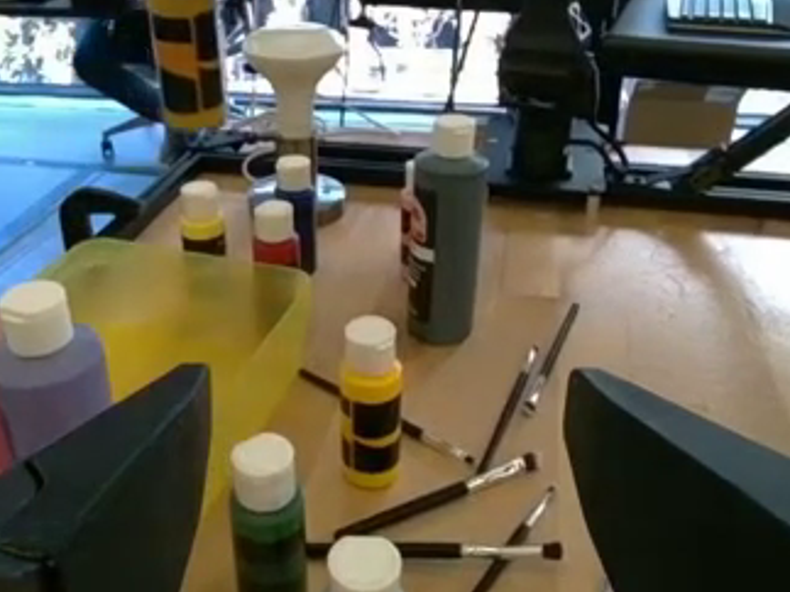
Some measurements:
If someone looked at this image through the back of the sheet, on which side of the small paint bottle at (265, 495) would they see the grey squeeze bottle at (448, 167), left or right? Left
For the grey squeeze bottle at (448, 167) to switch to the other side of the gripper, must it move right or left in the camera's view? Left
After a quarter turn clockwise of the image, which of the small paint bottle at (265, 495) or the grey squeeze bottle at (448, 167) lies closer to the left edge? The small paint bottle
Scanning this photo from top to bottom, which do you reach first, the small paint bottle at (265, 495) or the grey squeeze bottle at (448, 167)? The grey squeeze bottle
